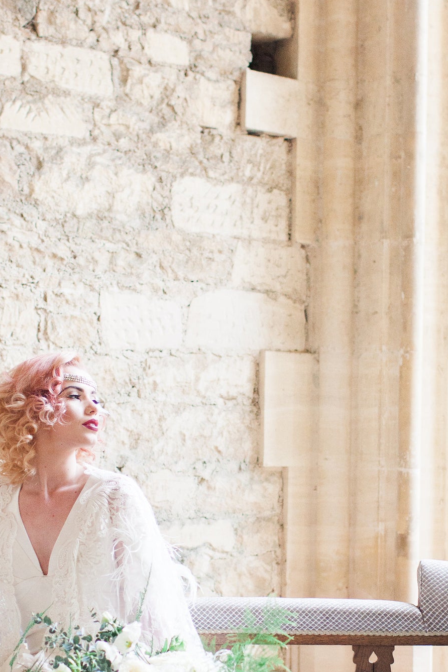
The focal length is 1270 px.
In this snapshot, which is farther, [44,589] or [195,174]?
[195,174]

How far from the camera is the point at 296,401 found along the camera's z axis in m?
4.72

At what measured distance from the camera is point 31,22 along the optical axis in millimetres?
4224

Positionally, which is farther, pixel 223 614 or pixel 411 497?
pixel 411 497

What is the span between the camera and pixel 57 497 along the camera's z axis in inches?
128

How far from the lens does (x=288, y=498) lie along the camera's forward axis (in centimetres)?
468

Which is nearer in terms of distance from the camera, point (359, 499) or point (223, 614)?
point (223, 614)

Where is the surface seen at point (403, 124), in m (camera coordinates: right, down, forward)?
(0.65, -0.77, 4.63)

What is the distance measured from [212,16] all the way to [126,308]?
1122 mm

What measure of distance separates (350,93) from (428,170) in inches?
16.1

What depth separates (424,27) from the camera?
15.2ft

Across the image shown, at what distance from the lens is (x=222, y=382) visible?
4.58m

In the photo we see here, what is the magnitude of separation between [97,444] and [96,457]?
13.9 inches

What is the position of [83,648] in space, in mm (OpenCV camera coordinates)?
(-313, 694, 2811)

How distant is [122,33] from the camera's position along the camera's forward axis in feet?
14.5

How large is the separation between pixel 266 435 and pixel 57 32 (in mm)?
1596

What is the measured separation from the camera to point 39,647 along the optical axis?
312cm

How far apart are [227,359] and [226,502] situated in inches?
20.4

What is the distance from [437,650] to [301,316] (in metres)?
1.33

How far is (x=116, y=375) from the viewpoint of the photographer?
4344mm

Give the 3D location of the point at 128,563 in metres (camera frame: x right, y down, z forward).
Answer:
(-0.23, 0.55, 3.04)
